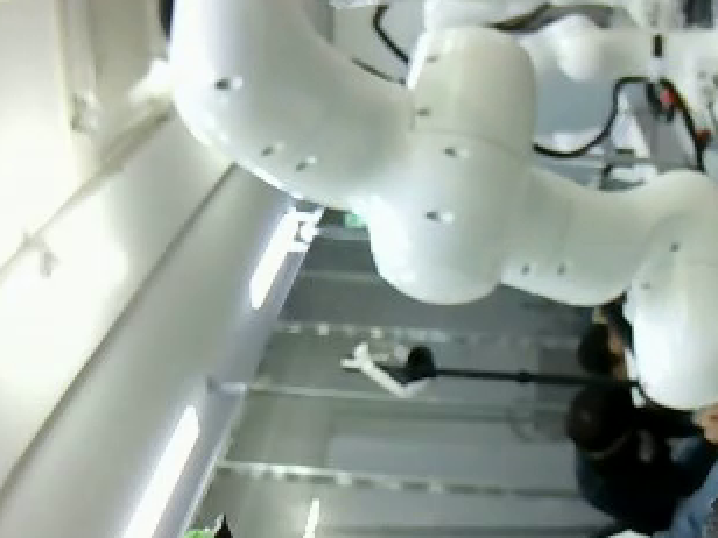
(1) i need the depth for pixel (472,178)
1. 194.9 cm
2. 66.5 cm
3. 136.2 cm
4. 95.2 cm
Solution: 2. 66.5 cm
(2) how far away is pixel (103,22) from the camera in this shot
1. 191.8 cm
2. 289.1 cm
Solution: 2. 289.1 cm
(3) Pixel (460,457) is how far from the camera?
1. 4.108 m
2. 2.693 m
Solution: 1. 4.108 m
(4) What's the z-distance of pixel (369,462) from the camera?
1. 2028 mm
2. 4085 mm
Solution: 2. 4085 mm
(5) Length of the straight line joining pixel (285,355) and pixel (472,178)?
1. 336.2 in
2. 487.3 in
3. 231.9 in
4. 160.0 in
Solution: 4. 160.0 in
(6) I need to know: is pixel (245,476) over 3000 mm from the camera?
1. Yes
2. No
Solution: 1. Yes
